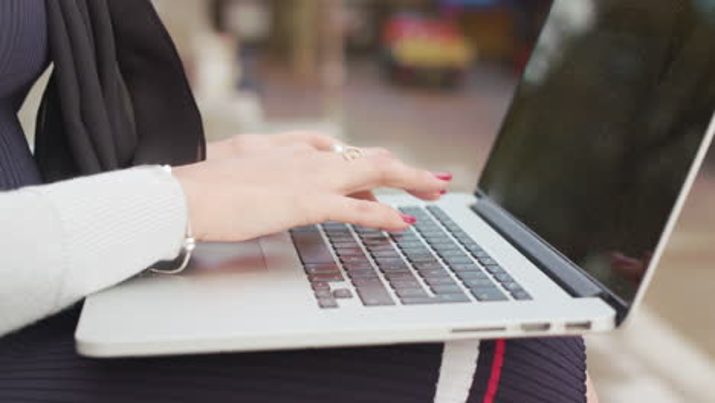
A string stretched from the laptop hinge at (538, 251) to the laptop keyboard at (401, 264) would measure 7.1 centimeters.
Judging by eye, the silver bracelet is 51.6 centimeters from the camera.
In camera coordinates, the laptop keyboard has a depth of 55.4 centimeters.
Measured from the camera, the laptop hinge is 58.2 centimeters away.
Of pixel (48, 228) and pixel (647, 11), the one farther from the camera is pixel (647, 11).
The camera's distance to pixel (576, 219) comes out to 57.5 centimeters.
The real-world distance between pixel (647, 11) and the silver bracelet at (185, 246) is approximately 24.4 centimeters.
